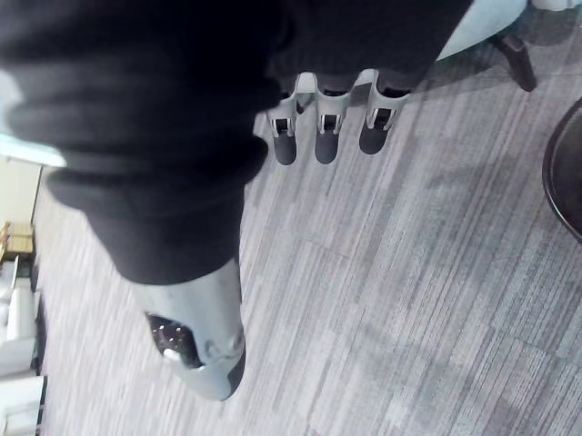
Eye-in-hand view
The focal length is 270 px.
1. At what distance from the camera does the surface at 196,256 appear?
6.2 cm.
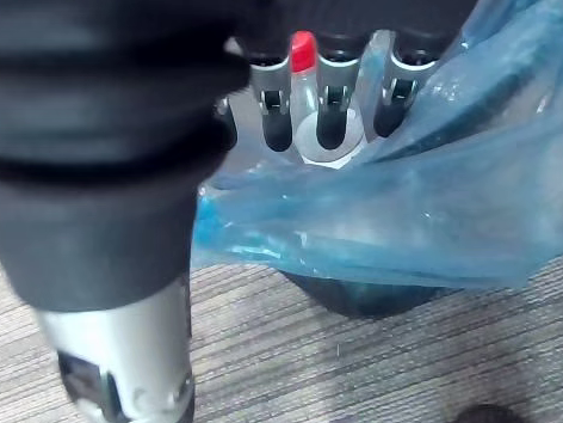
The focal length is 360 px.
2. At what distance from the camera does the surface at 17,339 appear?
49.5 cm.
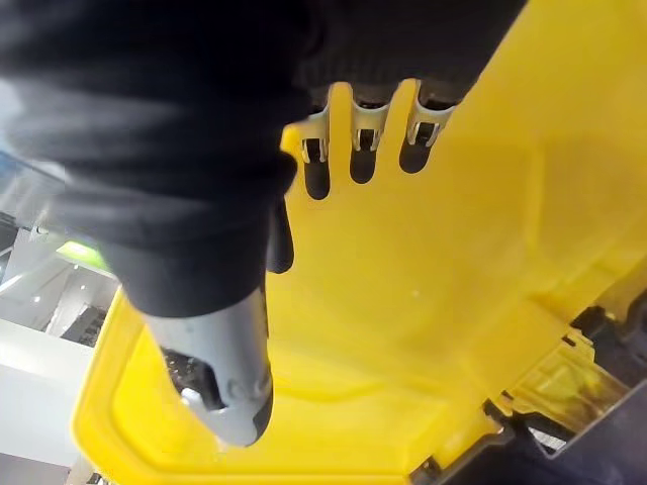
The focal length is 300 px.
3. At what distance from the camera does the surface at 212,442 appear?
22.1 cm.
